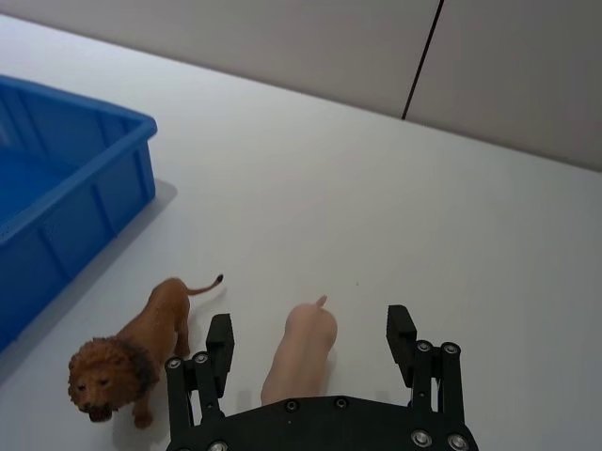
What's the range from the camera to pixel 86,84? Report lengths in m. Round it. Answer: 0.46 metres
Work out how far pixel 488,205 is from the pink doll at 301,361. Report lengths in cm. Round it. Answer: 27 centimetres
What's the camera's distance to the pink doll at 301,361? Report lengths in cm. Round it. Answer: 19 centimetres
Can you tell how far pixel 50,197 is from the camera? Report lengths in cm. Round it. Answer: 22 centimetres
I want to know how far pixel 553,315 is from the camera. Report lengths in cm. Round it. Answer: 28 centimetres
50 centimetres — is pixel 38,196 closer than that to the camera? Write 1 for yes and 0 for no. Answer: 1
